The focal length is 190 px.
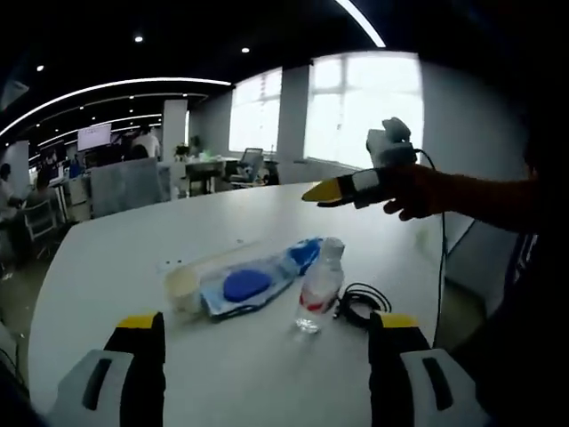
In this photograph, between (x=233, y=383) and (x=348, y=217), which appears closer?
(x=233, y=383)

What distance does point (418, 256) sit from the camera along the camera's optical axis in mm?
533

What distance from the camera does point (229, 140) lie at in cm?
398.1

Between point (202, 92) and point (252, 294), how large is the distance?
550.1 centimetres

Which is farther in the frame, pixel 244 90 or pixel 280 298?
pixel 244 90

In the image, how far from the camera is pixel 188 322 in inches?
11.21

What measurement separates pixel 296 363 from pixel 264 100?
12.060 ft

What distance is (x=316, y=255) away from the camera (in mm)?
503

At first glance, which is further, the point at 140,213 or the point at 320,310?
the point at 140,213

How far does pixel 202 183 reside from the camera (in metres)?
2.88

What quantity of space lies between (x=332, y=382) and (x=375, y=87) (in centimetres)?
253.9

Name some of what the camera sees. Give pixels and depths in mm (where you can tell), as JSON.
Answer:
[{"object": "white table", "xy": [107, 257]}, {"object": "clear water bottle", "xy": [317, 286]}, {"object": "small blue wrapper", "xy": [306, 249], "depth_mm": 511}, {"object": "blue disc", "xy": [243, 286], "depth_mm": 370}, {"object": "tipped paper cup", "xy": [181, 283], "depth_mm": 275}, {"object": "coiled black cable", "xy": [359, 302]}]

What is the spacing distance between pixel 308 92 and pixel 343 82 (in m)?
0.56

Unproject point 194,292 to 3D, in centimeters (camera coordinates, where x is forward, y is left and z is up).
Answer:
(27.5, 13.7, -11.1)

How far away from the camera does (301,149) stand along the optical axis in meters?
2.60

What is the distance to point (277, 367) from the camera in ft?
0.74

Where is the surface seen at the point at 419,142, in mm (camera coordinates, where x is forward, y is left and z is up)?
(1423, -1484, 862)

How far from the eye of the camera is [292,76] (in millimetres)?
2308
